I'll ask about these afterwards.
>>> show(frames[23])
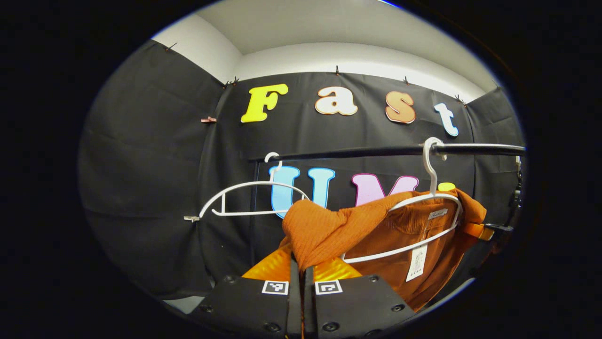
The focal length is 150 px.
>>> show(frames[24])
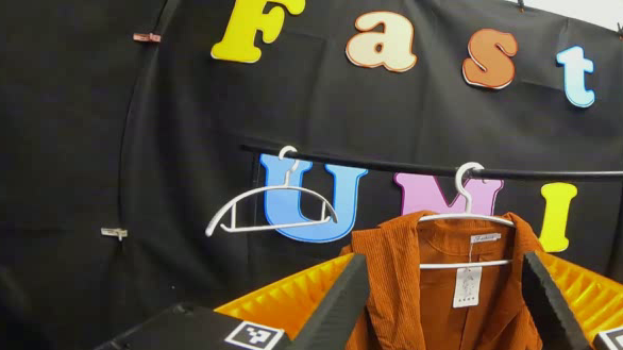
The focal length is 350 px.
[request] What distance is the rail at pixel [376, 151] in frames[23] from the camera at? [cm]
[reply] ~21.2 cm.
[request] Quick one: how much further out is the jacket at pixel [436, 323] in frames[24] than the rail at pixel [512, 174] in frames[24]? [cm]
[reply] ~10.8 cm.
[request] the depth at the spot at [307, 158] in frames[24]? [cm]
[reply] ~68.1 cm.
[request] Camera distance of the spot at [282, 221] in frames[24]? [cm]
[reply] ~102.9 cm.
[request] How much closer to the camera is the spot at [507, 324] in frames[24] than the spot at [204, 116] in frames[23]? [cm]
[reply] 30.5 cm.
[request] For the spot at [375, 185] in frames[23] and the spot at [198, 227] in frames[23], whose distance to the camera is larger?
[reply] The spot at [198, 227] in frames[23].
